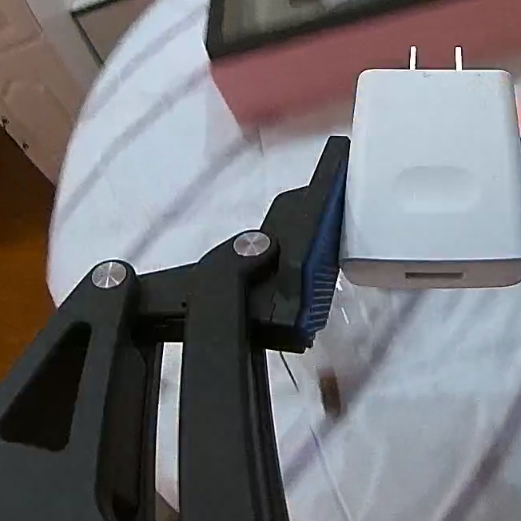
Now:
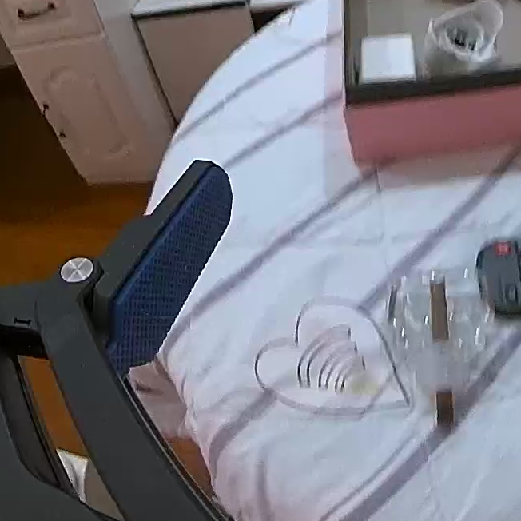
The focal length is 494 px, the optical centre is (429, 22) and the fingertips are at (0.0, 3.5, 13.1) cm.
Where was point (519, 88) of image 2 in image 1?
[404, 17]
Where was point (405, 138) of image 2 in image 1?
[282, 90]
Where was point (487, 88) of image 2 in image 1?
[364, 22]
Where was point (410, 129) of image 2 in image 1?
[286, 80]
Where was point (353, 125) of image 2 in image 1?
[224, 84]
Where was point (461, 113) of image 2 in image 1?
[342, 54]
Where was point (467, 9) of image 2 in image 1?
out of view
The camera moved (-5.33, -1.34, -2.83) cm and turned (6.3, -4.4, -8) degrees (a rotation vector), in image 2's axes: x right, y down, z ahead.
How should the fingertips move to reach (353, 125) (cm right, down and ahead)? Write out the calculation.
Same point in image 1: (224, 84)
Lens distortion: too large to triangulate
Depth ≈ 28.2 cm
Right of the camera ≈ -4.5 cm
Down from the camera ≈ 6.0 cm
Offset = (right, down, depth) − fingertips = (-4.5, 6.0, 28.2) − (0.0, 3.5, 13.1) = (-4.5, 2.5, 15.1) cm
Between the fingers? no
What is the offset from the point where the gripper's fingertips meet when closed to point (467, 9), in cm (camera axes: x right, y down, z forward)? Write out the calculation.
Same point in image 1: out of view, so can't triangulate
Depth ≈ 34.5 cm
Right of the camera = (x − centre x) × depth ÷ focal length = (467 − 429) × 34.5 ÷ 494 = 2.7 cm
Down from the camera = (y − centre y) × depth ÷ focal length = (9 − 22) × 34.5 ÷ 494 = -0.9 cm
Offset = (right, down, depth) − fingertips = (2.7, -0.9, 34.5) − (0.0, 3.5, 13.1) = (2.7, -4.4, 21.4) cm
Between the fingers? no
